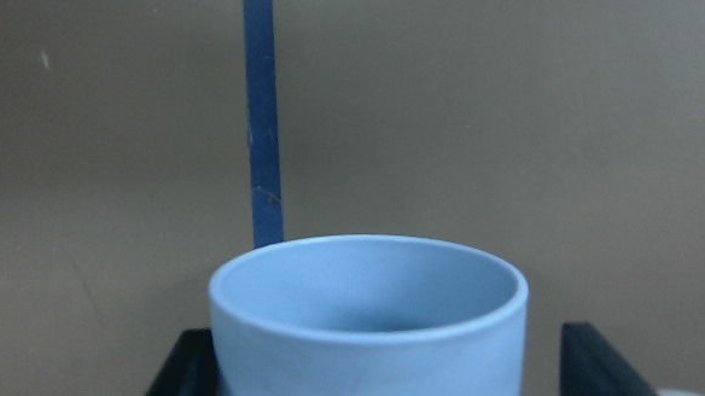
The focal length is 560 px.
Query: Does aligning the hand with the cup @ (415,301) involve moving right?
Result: Yes.
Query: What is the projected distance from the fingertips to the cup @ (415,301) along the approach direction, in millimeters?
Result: 10mm.
